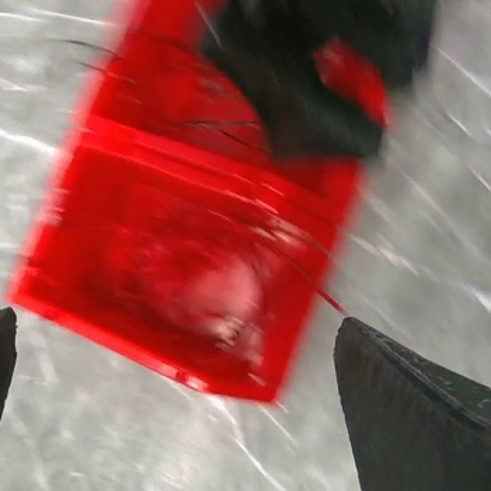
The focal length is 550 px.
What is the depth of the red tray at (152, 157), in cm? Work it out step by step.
Actual size ≈ 18.1 cm
Edge pixels: (85, 103), (350, 210)
Apparent size = √((350 − 85)² + (210 − 103)²) = 286 px
Depth = focal length × actual size ÷ apparent size = 550 × 18.1 ÷ 286 = 34.8 cm
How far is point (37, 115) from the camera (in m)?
0.447
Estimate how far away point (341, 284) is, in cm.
37.6
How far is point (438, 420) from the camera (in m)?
0.086
